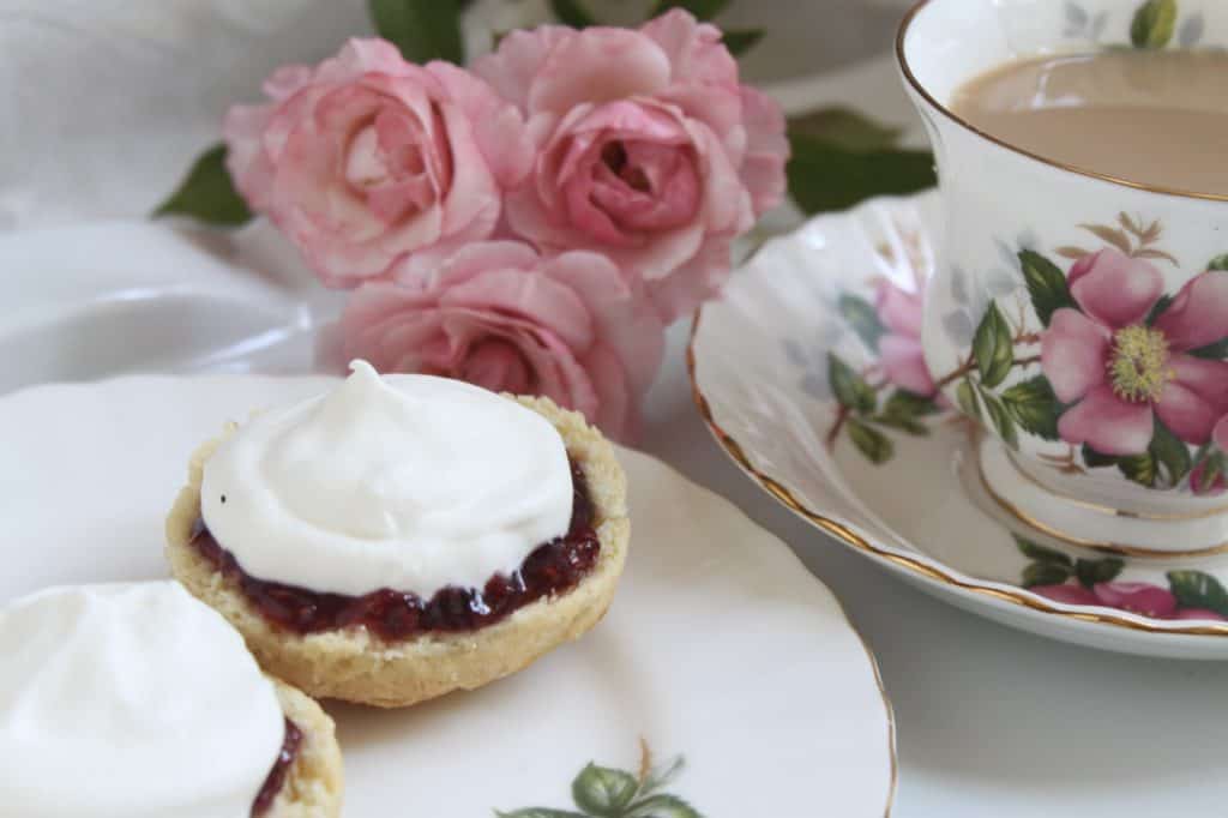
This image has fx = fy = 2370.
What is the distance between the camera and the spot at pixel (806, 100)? 53.7 cm
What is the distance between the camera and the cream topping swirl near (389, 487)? 32.6 cm
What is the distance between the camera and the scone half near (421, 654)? 32.3 cm
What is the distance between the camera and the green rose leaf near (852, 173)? 47.7 cm
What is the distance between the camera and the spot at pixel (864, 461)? 39.4 cm
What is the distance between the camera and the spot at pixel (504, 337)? 39.3 cm
